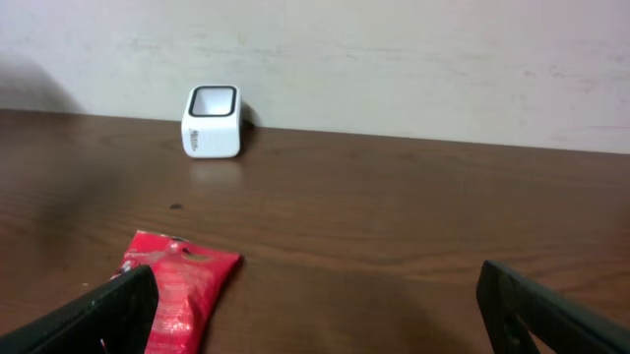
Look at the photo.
Operator: I want a half-size crop that excludes the red packet located at column 191, row 266. Which half do I discard, right or left?
Robot: left
Operator: Using a heat-style depth colormap where near is light and far is dark, would the white barcode scanner or the red packet located at column 191, row 266 be the darker patch? Answer the white barcode scanner or the red packet located at column 191, row 266.
Robot: the white barcode scanner
Operator: Which sideways error, right or left from the camera's view, does the gripper have when the white barcode scanner is the reference?
Robot: right
Operator: In the camera image, with column numbers increasing rightward, does the white barcode scanner have a larger or smaller column number than the gripper?
Robot: smaller
Operator: With y growing downward, would a filter keeping objects whose y is smaller than the y of the white barcode scanner keep the red packet located at column 191, row 266?
Robot: no
